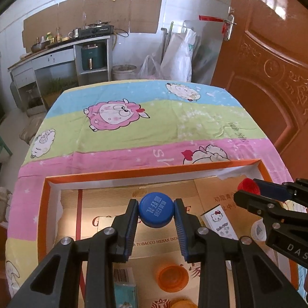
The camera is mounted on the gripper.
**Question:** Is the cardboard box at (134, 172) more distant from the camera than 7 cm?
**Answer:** Yes

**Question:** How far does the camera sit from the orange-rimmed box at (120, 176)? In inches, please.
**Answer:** Around 6.2 in

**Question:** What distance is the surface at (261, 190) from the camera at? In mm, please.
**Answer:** Around 137 mm

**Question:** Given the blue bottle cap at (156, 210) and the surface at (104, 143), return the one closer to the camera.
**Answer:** The blue bottle cap at (156, 210)

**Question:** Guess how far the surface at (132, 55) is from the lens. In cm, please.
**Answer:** Around 146.9 cm

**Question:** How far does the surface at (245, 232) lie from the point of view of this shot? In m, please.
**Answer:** Around 0.135 m

